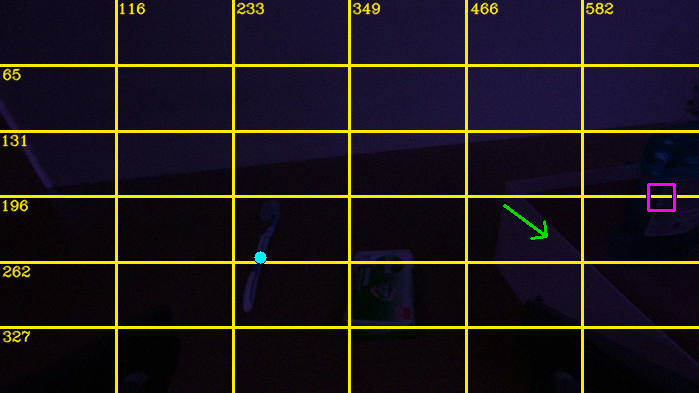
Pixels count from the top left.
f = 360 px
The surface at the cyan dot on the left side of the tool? Yep.
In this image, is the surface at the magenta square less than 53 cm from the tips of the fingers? Yep.
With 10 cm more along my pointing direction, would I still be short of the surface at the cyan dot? Yep.
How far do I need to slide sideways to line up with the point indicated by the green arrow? Roughly 14.2 cm right.
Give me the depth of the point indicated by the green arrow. I'd estimate 25.5 cm.
